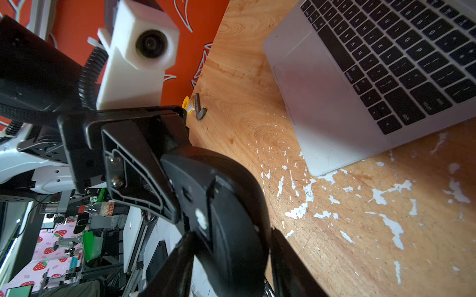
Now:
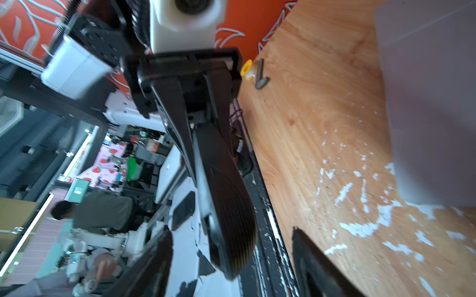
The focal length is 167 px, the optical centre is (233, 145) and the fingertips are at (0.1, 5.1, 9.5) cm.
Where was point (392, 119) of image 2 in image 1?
[292, 118]
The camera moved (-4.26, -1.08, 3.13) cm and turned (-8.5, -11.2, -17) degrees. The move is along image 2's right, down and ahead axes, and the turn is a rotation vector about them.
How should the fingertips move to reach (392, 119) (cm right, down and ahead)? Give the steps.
Match in image 1: (292, 118)
Lens distortion: small
Without the rotation = (292, 118) rotated by (8.5, 11.2, 17) degrees = (344, 114)
Parallax in x = 344 - 392 = -48 px
Pixels from centre = 344 - 233 = 111 px
Depth = (focal length · move right - pixels from centre · move ahead) / parallax = (167 · (-4.26) - 111 · 3.13) / (-48) = (-711.42 - 347.43) / (-48) = -1058.85 / (-48) = 22.1 cm
Right of the camera ≈ 21.2 cm
Down from the camera ≈ -3.1 cm
Offset = (right, down, depth) - fingertips = (21.2, -3.1, 22.1) - (0.1, 5.1, 9.5) = (21.1, -8.2, 12.6) cm
If I closed now, would that point be between the fingertips? no
